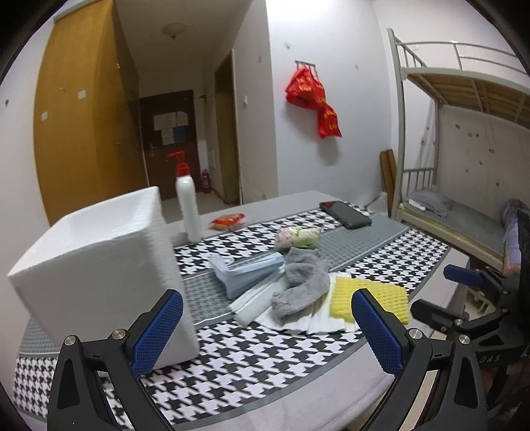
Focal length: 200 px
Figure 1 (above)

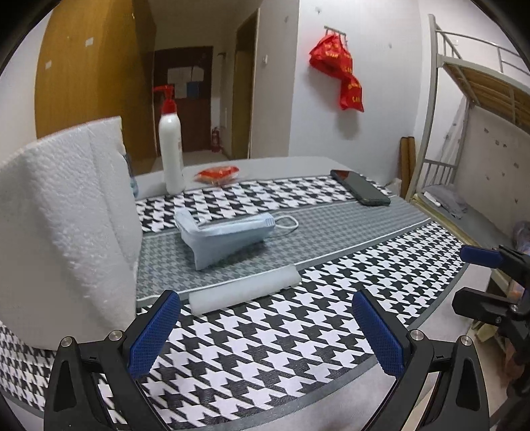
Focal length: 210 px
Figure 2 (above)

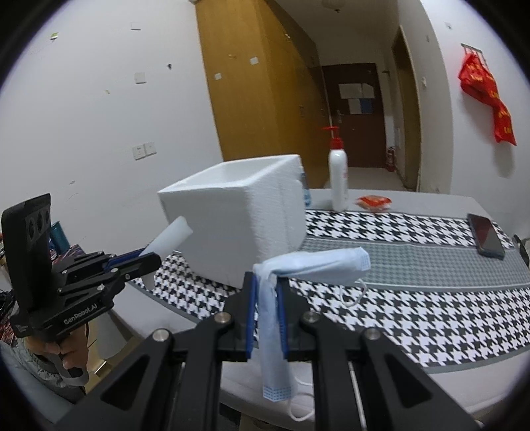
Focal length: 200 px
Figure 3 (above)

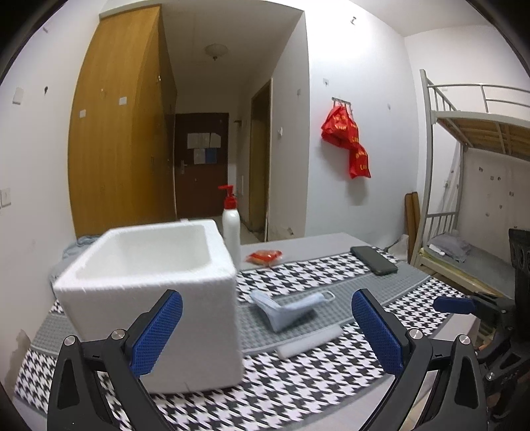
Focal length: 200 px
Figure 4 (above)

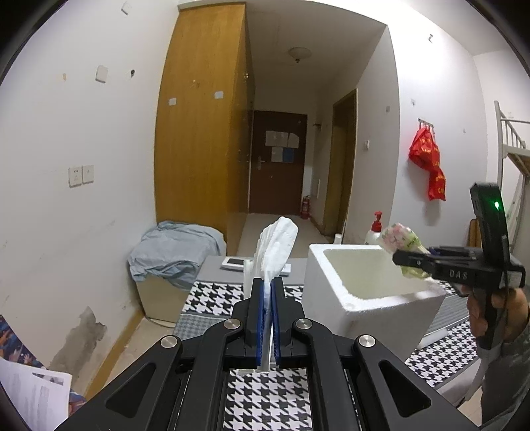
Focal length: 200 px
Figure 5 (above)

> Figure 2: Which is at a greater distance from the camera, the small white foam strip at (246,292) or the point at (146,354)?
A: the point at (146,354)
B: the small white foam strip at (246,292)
B
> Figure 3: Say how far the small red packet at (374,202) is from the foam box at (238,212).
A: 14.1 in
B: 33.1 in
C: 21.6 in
A
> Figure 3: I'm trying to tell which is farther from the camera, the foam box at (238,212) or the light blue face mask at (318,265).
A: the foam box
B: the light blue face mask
A
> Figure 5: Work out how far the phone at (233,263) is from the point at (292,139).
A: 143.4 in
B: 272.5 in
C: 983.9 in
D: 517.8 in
A
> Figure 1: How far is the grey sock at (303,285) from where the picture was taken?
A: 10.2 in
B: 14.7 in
A
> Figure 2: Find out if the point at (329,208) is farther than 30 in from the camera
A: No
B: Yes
A
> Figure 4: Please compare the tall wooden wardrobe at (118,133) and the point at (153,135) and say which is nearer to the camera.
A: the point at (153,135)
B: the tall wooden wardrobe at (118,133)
B
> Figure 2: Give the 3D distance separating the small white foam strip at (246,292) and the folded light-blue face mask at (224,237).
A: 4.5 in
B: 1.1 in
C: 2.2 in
C
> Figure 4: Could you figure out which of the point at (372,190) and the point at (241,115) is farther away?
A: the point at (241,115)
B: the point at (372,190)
A
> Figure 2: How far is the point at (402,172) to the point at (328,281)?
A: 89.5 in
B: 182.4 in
A
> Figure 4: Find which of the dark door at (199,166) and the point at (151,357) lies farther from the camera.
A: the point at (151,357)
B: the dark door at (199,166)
B
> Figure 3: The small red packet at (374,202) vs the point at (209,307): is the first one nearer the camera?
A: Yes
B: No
B
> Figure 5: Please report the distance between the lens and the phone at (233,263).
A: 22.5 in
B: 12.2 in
A
